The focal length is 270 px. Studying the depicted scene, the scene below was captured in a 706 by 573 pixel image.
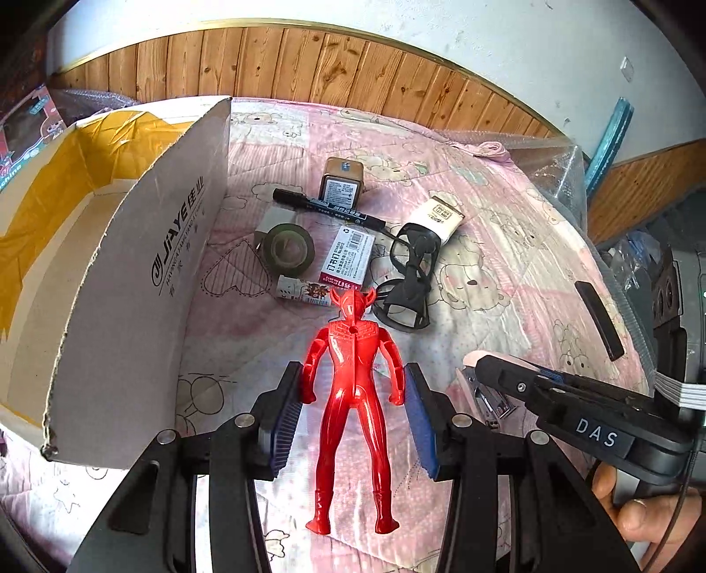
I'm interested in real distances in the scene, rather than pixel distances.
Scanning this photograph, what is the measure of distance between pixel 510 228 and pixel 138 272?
520mm

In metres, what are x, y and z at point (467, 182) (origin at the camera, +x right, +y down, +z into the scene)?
(0.235, -0.239, 0.484)

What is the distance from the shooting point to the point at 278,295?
21.9 cm

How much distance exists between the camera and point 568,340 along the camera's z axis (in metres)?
0.294

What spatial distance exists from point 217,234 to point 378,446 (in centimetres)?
24.2

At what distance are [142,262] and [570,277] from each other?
0.610 meters

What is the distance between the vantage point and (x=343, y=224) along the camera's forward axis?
0.982 feet

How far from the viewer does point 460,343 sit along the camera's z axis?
0.787ft

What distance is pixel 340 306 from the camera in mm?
135

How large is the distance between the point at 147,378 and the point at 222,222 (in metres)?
0.194

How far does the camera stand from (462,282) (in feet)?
0.964

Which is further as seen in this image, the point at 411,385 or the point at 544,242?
the point at 544,242

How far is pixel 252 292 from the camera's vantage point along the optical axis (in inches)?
8.52

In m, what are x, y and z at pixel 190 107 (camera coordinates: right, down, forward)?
(-0.168, -0.198, 0.190)

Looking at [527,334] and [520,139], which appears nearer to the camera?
[527,334]

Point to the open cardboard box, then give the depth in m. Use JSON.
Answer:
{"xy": [146, 282], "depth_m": 0.109}

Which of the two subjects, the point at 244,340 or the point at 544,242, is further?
the point at 544,242

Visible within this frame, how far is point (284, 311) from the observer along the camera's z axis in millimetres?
214
